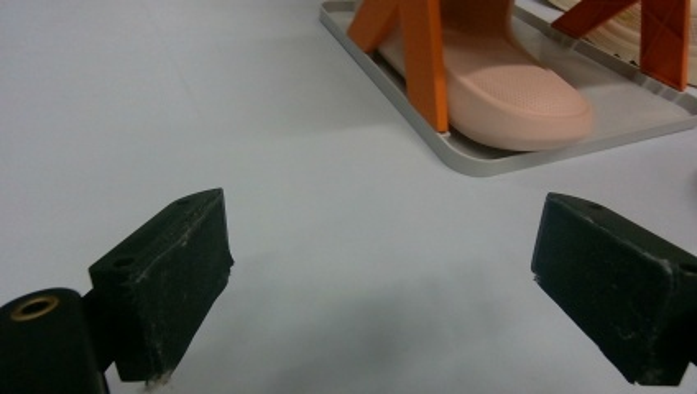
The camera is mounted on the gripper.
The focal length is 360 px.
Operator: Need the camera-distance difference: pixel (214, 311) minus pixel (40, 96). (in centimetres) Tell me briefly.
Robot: That's about -8.2 cm.
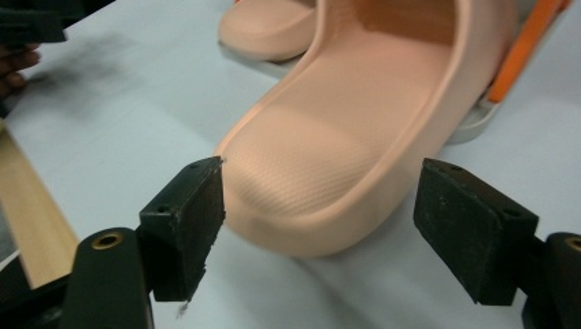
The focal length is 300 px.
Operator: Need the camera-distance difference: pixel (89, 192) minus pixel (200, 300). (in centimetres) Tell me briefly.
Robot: That's about 6.5 cm.
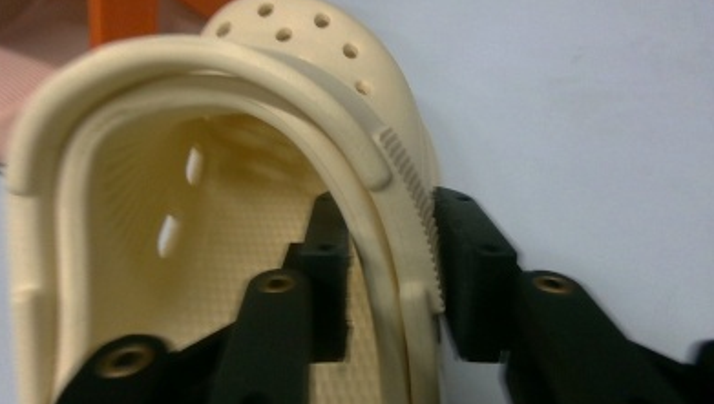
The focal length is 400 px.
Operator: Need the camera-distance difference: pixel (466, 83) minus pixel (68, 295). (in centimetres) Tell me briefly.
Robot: That's about 13.0 cm.
